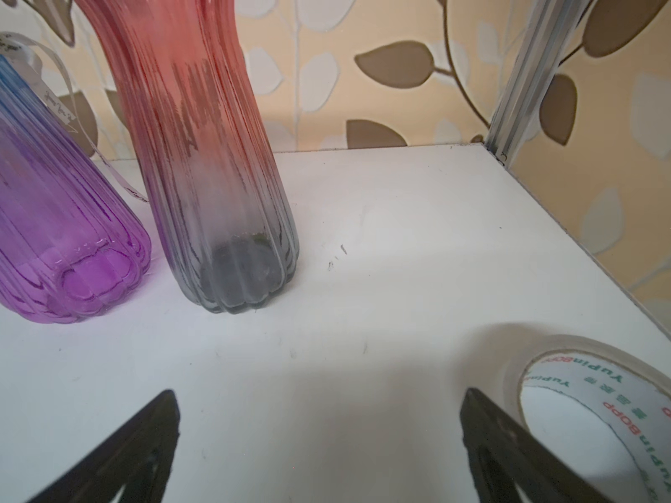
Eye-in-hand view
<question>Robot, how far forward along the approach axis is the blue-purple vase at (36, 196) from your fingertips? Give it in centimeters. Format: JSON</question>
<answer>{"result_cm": 10.5}</answer>
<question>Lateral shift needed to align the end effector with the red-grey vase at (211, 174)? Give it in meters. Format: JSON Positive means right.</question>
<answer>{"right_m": -0.060}</answer>
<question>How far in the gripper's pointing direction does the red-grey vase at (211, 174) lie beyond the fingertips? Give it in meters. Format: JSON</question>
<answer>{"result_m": 0.102}</answer>
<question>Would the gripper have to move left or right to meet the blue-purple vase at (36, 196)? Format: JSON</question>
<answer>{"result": "left"}</answer>
